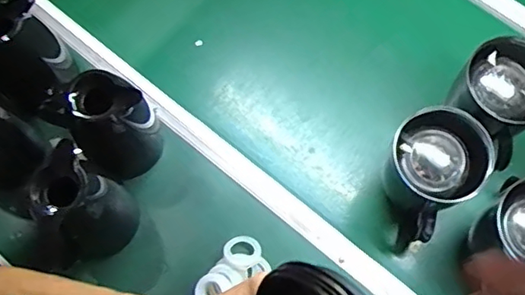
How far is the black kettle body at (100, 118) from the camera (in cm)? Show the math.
Opposite edges: (61, 84), (146, 172)
Physical span ≈ 18.0 cm
Span in pixels = sqrt((146 - 61)^2 + (172 - 84)^2) = 122 px
Focal length ≈ 540 px
Depth = focal length * physical span / span in pixels = 540 * 18.0 / 122 = 79.7 cm
